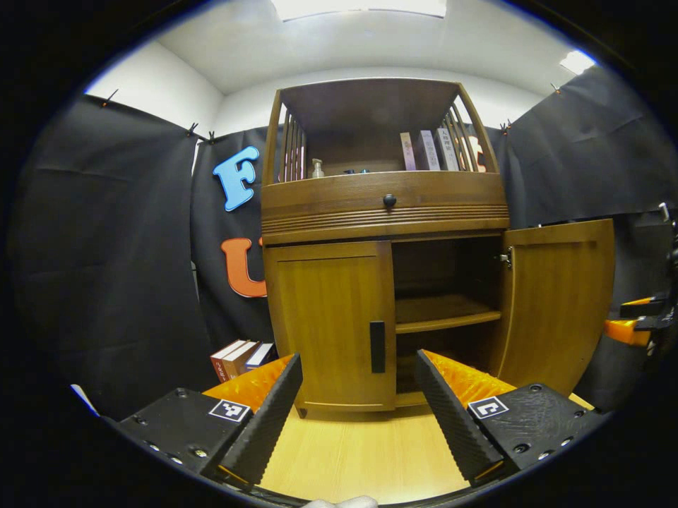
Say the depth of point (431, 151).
approx. 63cm

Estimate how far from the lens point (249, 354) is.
approx. 58cm

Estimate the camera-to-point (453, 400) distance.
approx. 7cm

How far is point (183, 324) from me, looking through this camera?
approx. 83cm

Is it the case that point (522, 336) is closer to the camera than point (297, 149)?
yes

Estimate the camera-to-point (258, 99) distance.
approx. 115cm

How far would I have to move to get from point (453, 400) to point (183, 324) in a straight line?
approx. 112cm

